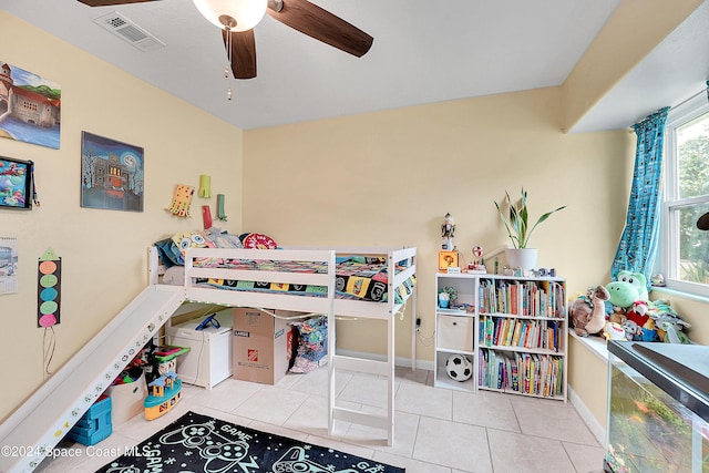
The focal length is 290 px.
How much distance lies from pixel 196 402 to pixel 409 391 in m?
1.64

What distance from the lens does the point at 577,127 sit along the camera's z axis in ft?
7.47

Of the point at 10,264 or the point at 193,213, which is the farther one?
the point at 193,213

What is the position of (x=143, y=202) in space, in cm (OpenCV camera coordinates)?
(-174, -28, 238)

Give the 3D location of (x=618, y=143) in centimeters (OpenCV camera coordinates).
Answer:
(210, -74, 230)

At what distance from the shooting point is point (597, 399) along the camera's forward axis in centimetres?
184

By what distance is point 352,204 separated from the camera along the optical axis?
2.99m

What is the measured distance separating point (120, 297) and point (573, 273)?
3.64m

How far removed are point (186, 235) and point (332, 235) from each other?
1.36 m

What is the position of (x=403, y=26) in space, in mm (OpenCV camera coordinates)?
(298, -1273, 1749)

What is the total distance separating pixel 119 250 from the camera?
2.23 meters

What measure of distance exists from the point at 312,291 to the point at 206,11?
58.4 inches

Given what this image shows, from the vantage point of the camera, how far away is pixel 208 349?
92.6 inches

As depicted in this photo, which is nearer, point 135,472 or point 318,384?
point 135,472

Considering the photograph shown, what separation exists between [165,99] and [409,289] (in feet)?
8.74

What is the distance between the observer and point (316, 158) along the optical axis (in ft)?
10.2

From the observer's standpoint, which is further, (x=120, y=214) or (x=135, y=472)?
(x=120, y=214)

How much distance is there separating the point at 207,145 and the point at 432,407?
3141 millimetres

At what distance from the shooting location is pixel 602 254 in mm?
2354

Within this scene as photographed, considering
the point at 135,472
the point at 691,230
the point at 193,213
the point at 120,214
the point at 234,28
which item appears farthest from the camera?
the point at 193,213

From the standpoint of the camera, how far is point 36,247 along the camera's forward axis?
179 centimetres

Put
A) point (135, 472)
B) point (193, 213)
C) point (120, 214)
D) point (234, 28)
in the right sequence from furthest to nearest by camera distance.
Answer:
point (193, 213) → point (120, 214) → point (135, 472) → point (234, 28)

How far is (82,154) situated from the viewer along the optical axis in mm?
2000
